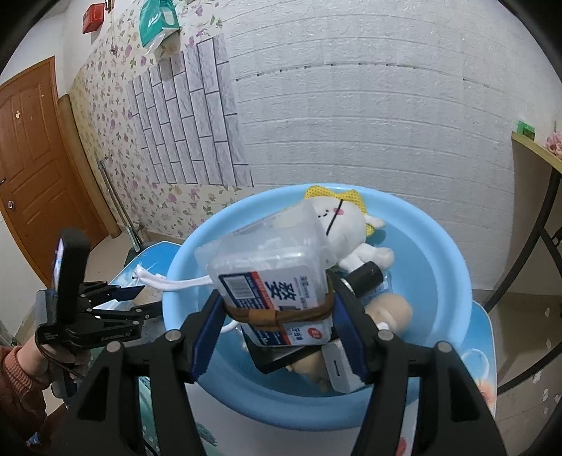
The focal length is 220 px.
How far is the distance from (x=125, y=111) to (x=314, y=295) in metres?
1.262

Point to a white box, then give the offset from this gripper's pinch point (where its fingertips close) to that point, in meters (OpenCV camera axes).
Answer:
[338,371], offset (0.038, 0.051, -0.013)

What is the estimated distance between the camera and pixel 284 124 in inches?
23.57

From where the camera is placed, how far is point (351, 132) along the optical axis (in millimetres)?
537

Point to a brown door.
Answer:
[31,175]

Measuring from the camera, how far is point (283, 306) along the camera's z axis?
10.3cm

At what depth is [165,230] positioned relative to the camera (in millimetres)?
1274

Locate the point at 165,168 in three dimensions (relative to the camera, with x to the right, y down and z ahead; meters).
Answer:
(-0.554, -0.334, 0.919)

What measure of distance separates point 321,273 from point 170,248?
35.3cm

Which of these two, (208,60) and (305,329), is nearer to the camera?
(305,329)

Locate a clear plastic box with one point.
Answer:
(270, 266)

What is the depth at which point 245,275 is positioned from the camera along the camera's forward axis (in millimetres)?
96

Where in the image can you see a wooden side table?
(541, 152)

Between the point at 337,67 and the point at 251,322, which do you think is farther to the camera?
the point at 337,67

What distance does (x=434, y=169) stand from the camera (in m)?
0.487

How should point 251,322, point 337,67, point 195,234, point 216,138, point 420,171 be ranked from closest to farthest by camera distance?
1. point 251,322
2. point 195,234
3. point 337,67
4. point 420,171
5. point 216,138

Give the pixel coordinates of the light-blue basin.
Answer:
(445, 281)

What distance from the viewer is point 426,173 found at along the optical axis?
50.6cm

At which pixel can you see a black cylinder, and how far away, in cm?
(365, 277), 16.3 cm

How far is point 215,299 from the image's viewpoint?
0.337 ft

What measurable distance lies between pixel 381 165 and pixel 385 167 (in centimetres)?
1.3

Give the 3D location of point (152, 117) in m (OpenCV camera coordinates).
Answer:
(-0.575, -0.543, 0.748)

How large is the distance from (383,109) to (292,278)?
1.899 feet
